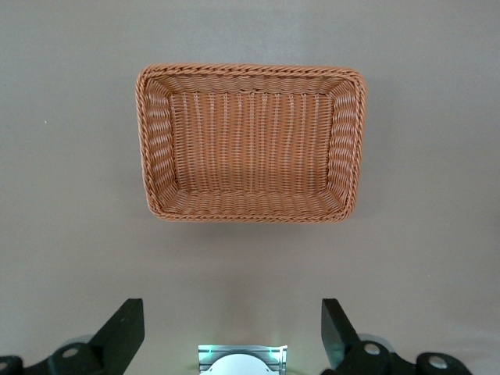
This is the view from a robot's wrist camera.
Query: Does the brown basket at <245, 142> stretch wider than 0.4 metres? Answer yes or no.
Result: No
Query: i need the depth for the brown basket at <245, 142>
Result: Around 52.3 centimetres.
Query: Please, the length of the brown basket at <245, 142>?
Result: My estimate is 34.0 centimetres.
